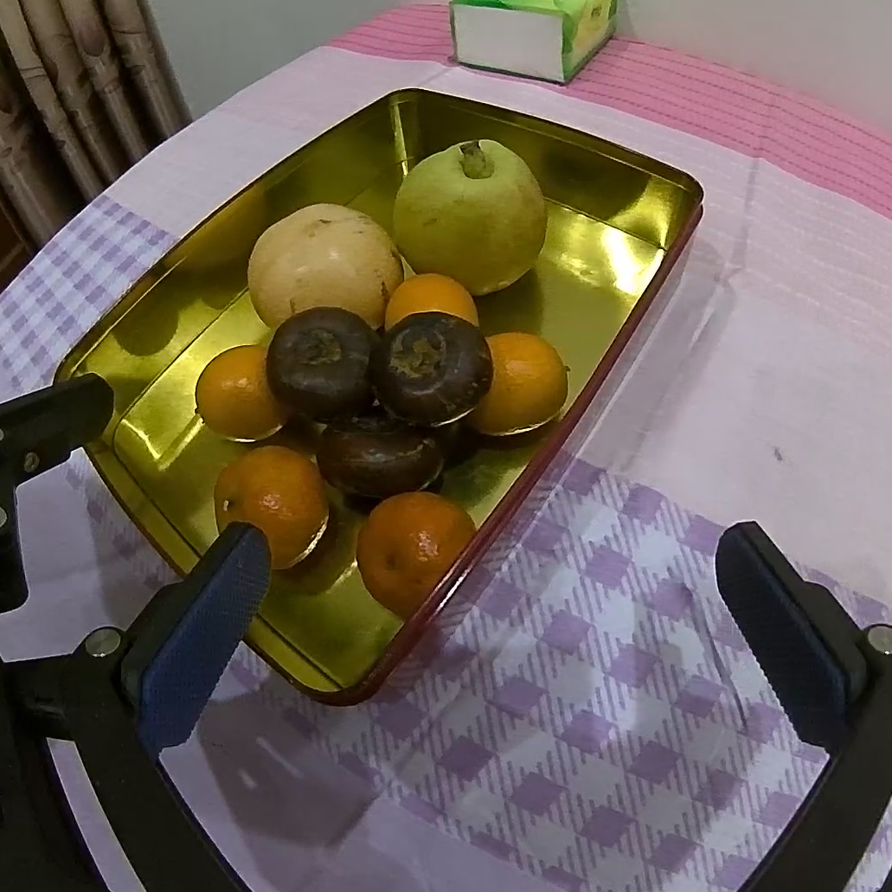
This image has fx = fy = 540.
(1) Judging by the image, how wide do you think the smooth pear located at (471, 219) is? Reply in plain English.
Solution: Somewhere near 6.1cm.
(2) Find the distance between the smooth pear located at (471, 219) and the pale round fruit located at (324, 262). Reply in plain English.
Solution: Roughly 5.6cm.
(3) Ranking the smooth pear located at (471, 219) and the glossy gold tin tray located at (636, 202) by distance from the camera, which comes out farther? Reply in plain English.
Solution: The glossy gold tin tray, it's more distant.
